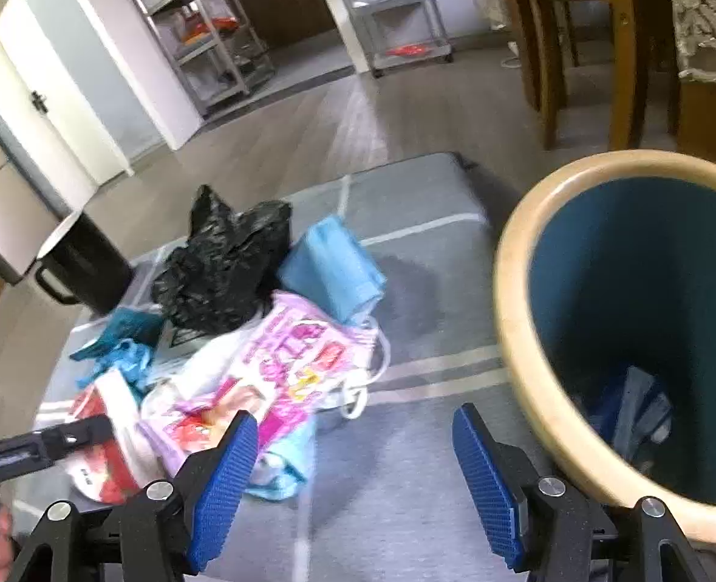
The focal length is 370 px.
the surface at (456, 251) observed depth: 247 millimetres.
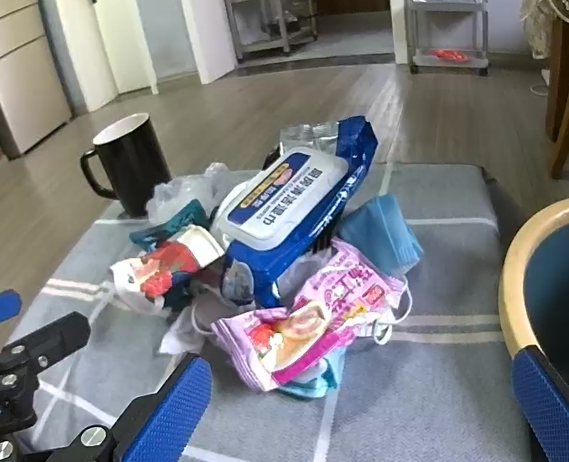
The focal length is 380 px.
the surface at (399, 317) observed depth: 262 millimetres.
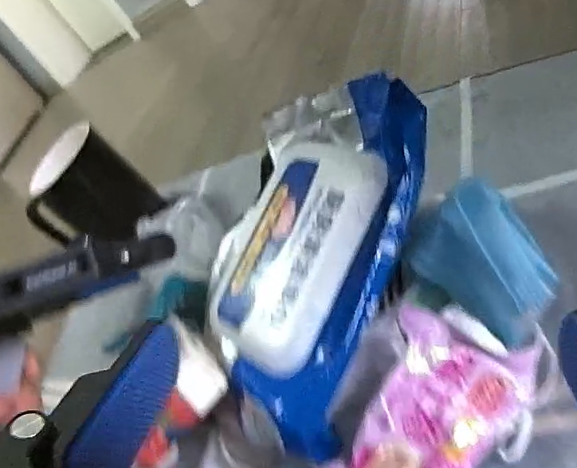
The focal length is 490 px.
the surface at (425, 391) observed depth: 169 millimetres.
